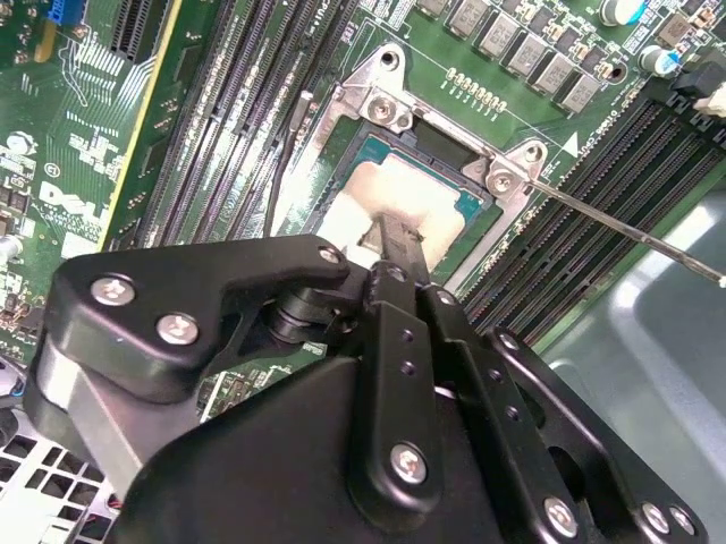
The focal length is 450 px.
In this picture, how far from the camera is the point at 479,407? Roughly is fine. 0.08 metres from the camera.
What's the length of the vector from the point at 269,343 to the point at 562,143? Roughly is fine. I'd say 0.11 metres.
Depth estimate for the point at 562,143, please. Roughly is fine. That's 0.15 metres.
